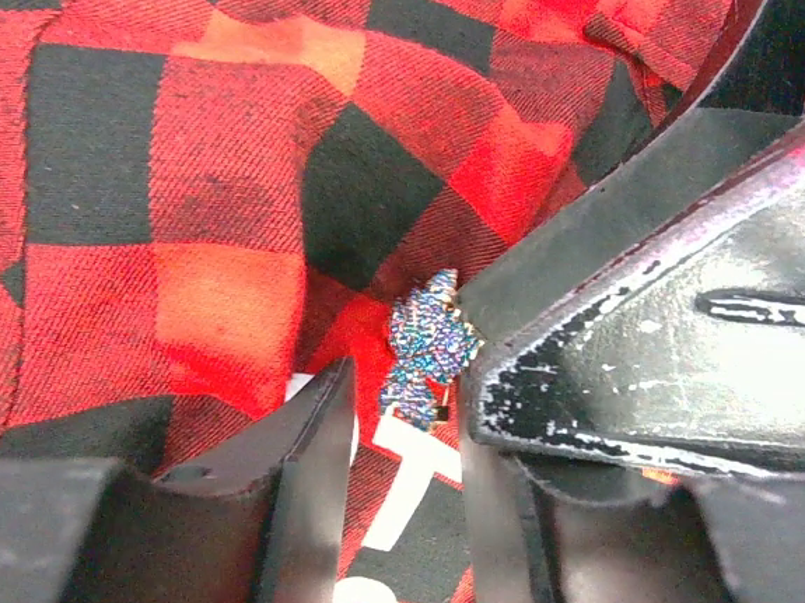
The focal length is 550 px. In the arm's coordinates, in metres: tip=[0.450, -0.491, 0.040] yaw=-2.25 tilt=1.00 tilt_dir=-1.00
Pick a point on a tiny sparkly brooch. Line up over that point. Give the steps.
Tiny sparkly brooch: pixel (434, 342)
Where the gripper would land: (402, 370)
Gap right in the picture: about 0.008 m
Gap up in the picture: about 0.008 m
Picture right, in the arm's axes = (cos(yaw), sin(yaw)) = (cos(-2.25), sin(-2.25)) = (-0.628, -0.778)
Picture up, in the arm's axes = (-sin(yaw), cos(yaw)) = (0.778, -0.628)
Move = gap right * picture right + gap up * picture up = 0.008 * (-0.628, -0.778) + 0.008 * (0.778, -0.628) = (0.001, -0.011) m
Target = tip + move = (0.450, -0.491) + (0.001, -0.011) = (0.451, -0.502) m
Distance to move = sqrt(0.001^2 + (-0.011)^2) = 0.011 m
Lined up before moving (within 0.02 m)? 0.011 < 0.02, so yes
